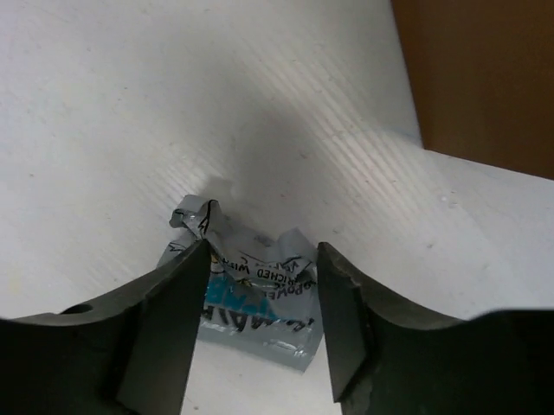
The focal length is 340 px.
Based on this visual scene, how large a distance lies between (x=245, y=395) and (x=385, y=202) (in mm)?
132

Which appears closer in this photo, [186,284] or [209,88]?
[186,284]

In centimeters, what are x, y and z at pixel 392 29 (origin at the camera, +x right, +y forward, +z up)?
(4.9, 14.3, 7.8)

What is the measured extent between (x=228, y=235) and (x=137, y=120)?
0.068m

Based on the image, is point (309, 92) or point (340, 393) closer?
point (340, 393)

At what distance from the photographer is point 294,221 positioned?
0.166 metres

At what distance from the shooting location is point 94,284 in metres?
0.177

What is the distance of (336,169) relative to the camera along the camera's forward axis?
6.25 inches

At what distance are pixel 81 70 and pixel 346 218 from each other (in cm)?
13.9

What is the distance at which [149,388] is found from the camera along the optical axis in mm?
82

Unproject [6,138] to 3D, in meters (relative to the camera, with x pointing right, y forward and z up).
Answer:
(-0.129, 0.159, 0.035)

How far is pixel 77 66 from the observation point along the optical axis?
151 mm

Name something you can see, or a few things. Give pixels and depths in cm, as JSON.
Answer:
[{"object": "packet", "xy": [251, 298], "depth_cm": 15.1}]

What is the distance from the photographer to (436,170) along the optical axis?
15.7 centimetres

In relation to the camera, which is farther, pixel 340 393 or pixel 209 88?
pixel 209 88

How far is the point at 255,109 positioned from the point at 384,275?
0.337 feet

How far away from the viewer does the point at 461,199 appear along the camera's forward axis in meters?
0.160

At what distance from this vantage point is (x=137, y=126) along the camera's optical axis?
15.6cm
